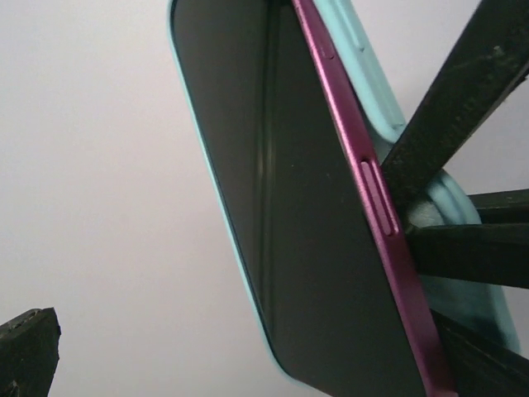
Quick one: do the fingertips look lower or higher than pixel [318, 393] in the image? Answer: Higher.
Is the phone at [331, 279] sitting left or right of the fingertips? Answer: right
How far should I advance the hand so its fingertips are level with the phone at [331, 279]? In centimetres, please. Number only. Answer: 1.1
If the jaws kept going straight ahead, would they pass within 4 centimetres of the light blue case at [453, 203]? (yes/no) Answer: No.
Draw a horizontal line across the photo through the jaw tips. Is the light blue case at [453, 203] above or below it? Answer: Above.
